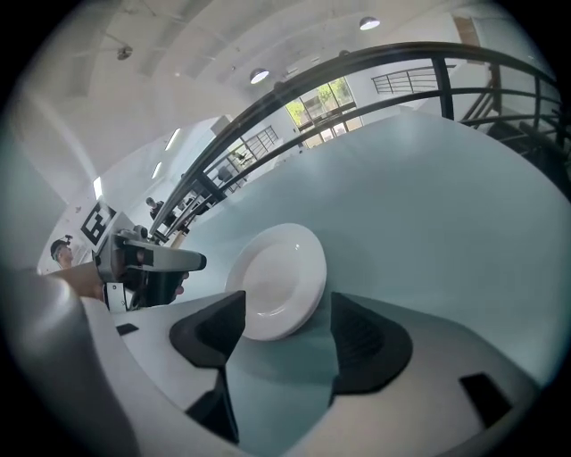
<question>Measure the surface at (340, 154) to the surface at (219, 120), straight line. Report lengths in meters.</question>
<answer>5.887 meters</answer>
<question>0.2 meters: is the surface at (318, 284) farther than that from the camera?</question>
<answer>no</answer>
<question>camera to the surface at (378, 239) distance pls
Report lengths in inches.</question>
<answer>5.3 inches</answer>
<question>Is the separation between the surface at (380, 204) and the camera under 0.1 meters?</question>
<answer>no</answer>
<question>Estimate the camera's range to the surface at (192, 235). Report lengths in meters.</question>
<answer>0.593 meters</answer>
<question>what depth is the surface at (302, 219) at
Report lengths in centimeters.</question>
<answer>22.7 centimeters</answer>
